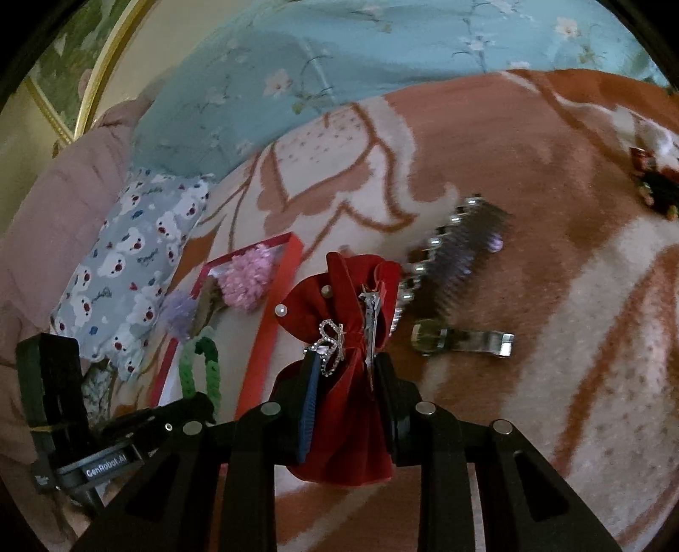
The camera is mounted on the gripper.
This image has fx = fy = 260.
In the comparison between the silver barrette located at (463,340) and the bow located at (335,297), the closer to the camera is the bow.
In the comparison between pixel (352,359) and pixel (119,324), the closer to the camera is pixel (352,359).
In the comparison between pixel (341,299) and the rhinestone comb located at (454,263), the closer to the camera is pixel (341,299).
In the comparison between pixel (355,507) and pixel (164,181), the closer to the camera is pixel (355,507).
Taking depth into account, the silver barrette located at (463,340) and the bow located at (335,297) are 10 centimeters apart.
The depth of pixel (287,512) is 16 centimeters.
